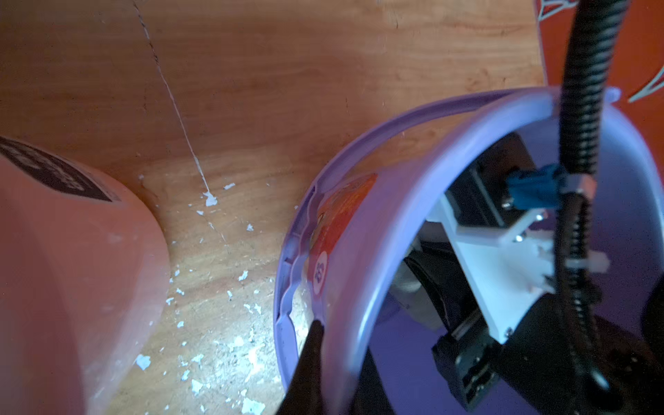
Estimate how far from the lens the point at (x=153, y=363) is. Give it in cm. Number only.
20.5
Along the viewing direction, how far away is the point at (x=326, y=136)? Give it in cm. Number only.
26.5
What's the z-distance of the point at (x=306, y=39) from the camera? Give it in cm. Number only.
26.0
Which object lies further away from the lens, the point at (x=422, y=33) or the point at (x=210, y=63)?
point at (x=422, y=33)
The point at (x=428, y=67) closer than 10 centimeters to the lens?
no
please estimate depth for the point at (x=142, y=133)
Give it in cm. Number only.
20.6
